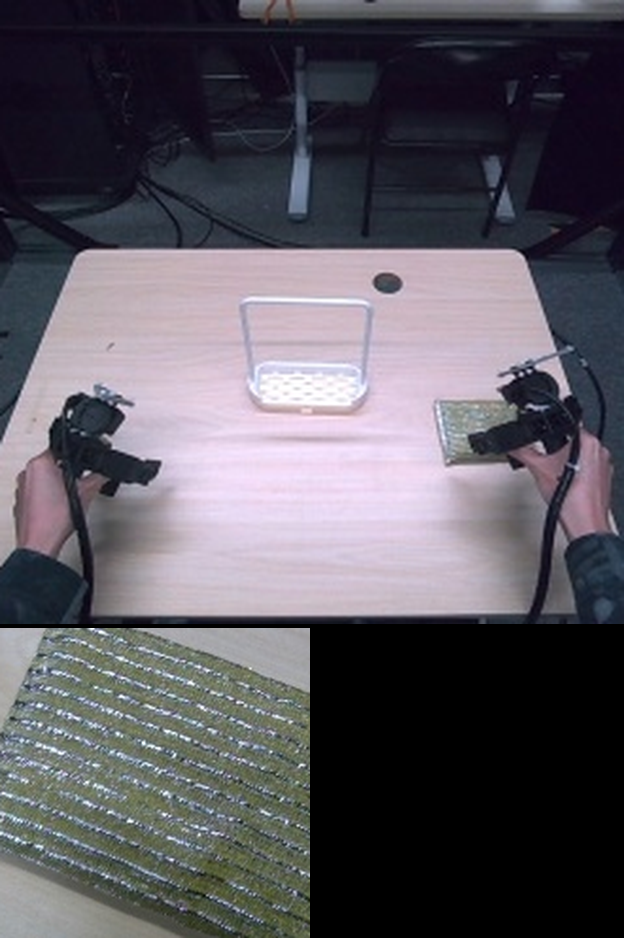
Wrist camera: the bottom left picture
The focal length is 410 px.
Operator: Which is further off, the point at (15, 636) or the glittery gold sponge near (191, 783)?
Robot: The point at (15, 636).
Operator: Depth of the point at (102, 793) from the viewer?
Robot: 128mm.
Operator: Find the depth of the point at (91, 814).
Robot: 127mm.
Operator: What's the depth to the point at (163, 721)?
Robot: 132mm.
